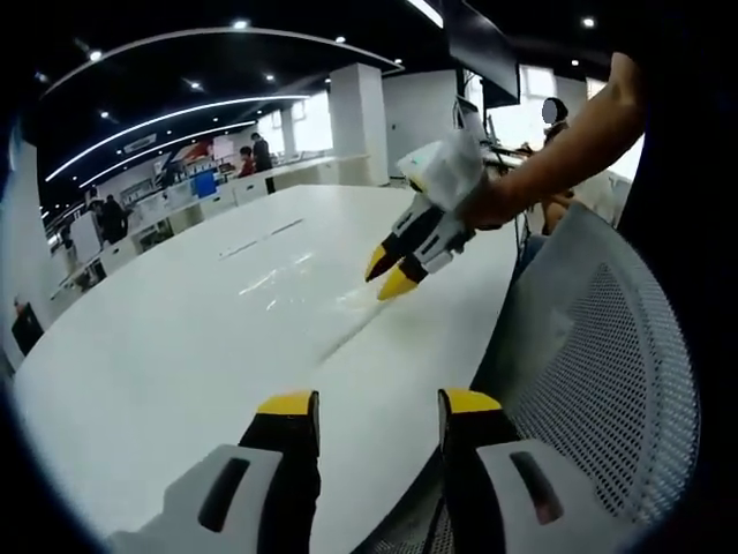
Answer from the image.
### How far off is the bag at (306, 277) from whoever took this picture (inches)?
Estimated at 16.6 in.

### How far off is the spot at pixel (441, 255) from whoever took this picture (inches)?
Estimated at 10.3 in.

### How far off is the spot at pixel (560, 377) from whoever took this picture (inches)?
Estimated at 5.4 in.

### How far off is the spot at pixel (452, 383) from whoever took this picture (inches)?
Estimated at 8.7 in.

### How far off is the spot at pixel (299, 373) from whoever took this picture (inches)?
Estimated at 9.7 in.

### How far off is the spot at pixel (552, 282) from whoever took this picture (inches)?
Estimated at 9.3 in.

